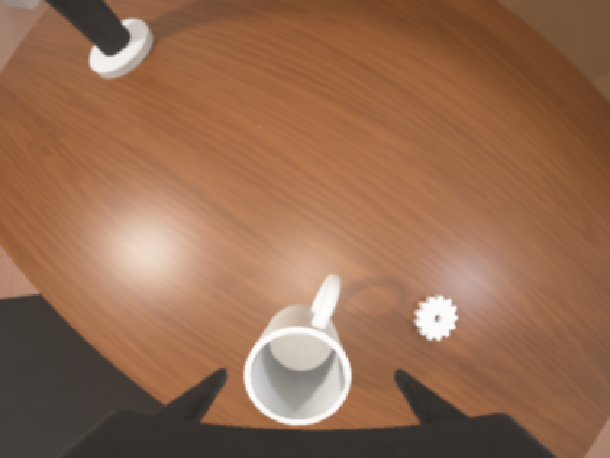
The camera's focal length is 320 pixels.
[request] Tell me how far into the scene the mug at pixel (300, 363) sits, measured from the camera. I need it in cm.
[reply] The mug at pixel (300, 363) sits about 28.6 cm away.
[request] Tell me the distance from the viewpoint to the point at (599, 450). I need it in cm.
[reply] 104.0 cm.
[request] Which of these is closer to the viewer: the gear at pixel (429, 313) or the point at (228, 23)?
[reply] The gear at pixel (429, 313) sits closer.
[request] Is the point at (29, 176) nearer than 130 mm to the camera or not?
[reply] No
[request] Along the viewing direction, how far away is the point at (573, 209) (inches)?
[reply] The point at (573, 209) sits about 11.9 in away.
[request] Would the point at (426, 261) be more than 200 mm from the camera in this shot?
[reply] Yes
